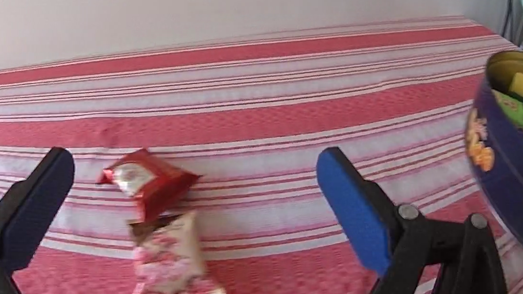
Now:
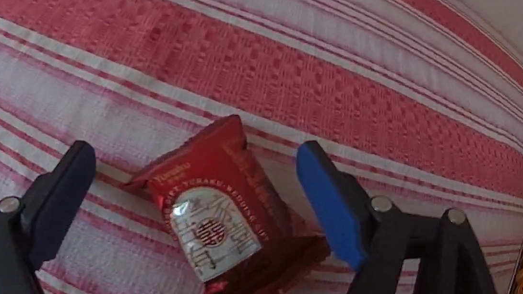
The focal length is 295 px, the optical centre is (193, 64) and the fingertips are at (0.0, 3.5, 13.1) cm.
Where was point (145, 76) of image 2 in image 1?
[104, 148]
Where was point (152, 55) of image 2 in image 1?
[105, 140]
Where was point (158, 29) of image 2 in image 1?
[105, 129]
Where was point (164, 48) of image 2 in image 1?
[110, 135]
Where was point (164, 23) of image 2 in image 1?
[108, 126]
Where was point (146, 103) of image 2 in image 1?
[106, 158]
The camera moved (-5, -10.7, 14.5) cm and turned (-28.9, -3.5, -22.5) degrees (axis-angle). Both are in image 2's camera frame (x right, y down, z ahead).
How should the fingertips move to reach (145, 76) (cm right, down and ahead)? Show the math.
Match in image 1: (104, 148)
Lens distortion: small
Without the rotation = (104, 148) rotated by (28.9, 3.5, 22.5) degrees = (126, -38)
Disparity in y = -38 - 76 = -114 px
Pixels from centre = -38 - 64 = -102 px
Depth = (focal length × move down - pixels from centre × move ahead) / disparity = (295 × (-10.7) - (-102) × 14.5) / (-114) = (-3156.5 - (-1479)) / (-114) = -1677.5 / (-114) = 14.7 cm
Right of the camera = (x - centre x) × depth / focal length = (145 - 193) × 14.7 / 295 = -2.4 cm
Down from the camera = (y - centre y) × depth / focal length = (76 - 64) × 14.7 / 295 = 0.6 cm
From the fingertips = (right, down, depth) - fingertips = (-2.4, 0.6, 14.7) - (0.0, 3.5, 13.1) = (-2.4, -2.9, 1.6) cm
Is that point where the fingertips would close? no
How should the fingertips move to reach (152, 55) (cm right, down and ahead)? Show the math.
Match in image 1: (105, 140)
Lens distortion: small
Without the rotation = (105, 140) rotated by (28.9, 3.5, 22.5) degrees = (129, -45)
Disparity in y = -45 - 55 = -100 px
Pixels from centre = -45 - 64 = -109 px
Depth = (focal length × move down - pixels from centre × move ahead) / disparity = (295 × (-10.7) - (-109) × 14.5) / (-100) = (-3156.5 - (-1580.5)) / (-100) = -1576 / (-100) = 15.8 cm
Right of the camera = (x - centre x) × depth / focal length = (152 - 193) × 15.8 / 295 = -2.2 cm
Down from the camera = (y - centre y) × depth / focal length = (55 - 64) × 15.8 / 295 = -0.5 cm
From the fingertips = (right, down, depth) - fingertips = (-2.2, -0.5, 15.8) - (0.0, 3.5, 13.1) = (-2.2, -4.0, 2.7) cm
Is that point where the fingertips would close? no
